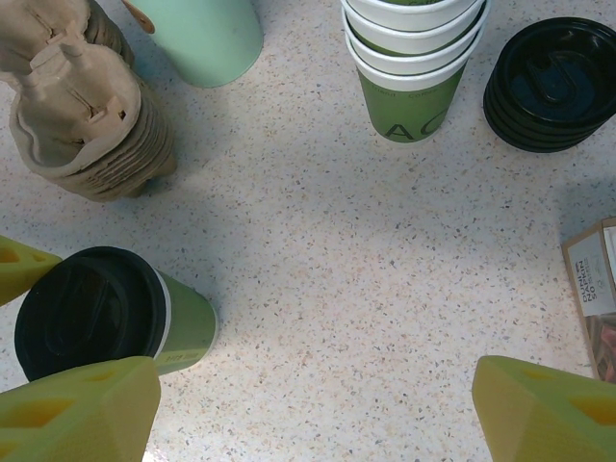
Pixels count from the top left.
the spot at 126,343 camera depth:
200 millimetres
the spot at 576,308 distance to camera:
270 millimetres
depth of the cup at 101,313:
206 millimetres
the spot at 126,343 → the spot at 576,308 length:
299 millimetres
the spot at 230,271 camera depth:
333 millimetres
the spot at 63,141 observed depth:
322 millimetres
